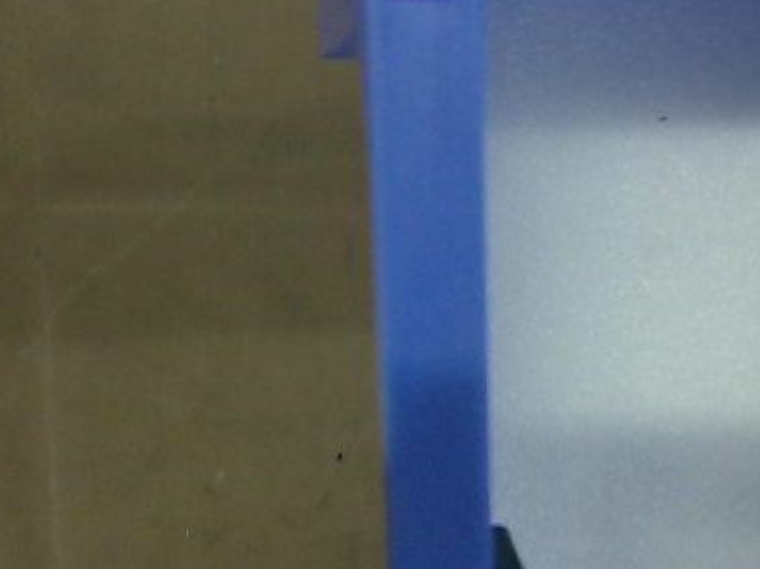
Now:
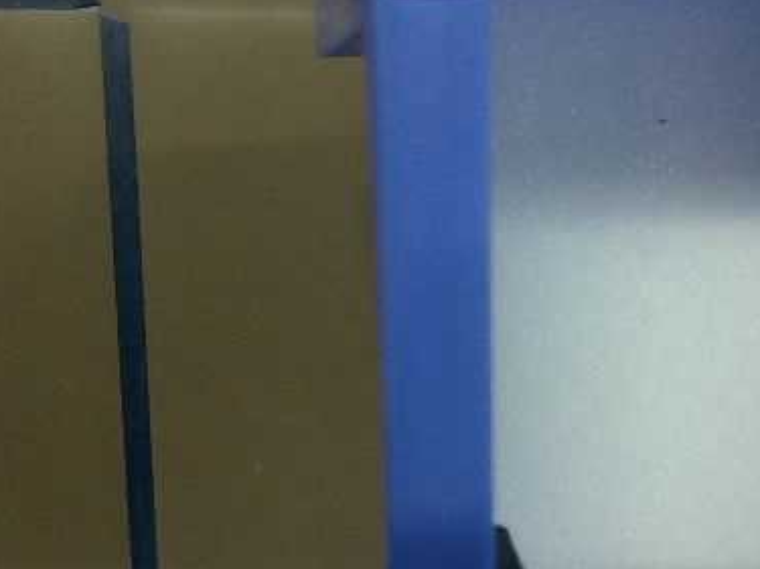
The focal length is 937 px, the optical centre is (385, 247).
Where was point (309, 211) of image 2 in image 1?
out of view
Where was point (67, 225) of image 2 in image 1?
out of view
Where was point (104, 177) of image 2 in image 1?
out of view
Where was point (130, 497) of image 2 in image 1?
out of view
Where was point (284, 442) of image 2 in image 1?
out of view
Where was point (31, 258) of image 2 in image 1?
out of view
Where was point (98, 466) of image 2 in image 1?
out of view
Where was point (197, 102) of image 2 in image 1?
out of view
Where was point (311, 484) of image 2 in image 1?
out of view
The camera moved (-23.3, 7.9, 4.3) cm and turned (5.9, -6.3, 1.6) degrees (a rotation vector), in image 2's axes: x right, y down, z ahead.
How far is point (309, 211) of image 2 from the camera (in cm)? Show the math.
Match in image 1: out of view, so can't triangulate
Depth by eye ≈ 33.0 cm
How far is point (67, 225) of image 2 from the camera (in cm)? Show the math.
Match in image 1: out of view, so can't triangulate
Depth by eye ≈ 33.4 cm
